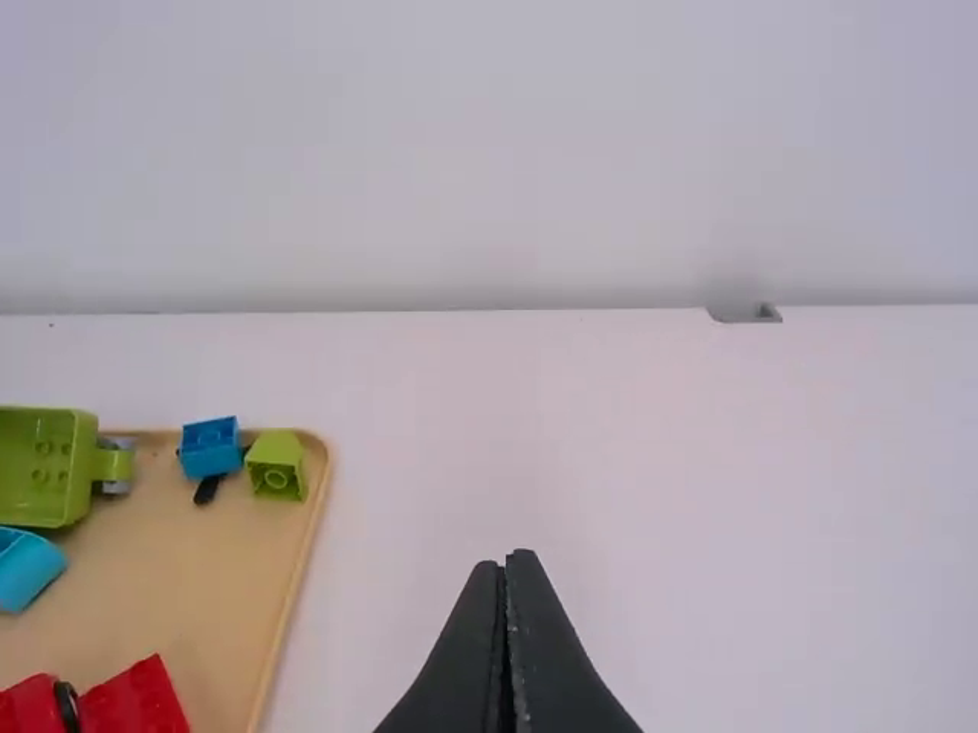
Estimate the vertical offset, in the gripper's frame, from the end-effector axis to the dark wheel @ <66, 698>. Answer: 147 millimeters down
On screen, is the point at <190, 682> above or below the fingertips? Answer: below
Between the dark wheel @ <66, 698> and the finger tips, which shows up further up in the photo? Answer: the finger tips
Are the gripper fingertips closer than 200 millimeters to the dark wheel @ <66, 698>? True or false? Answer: false
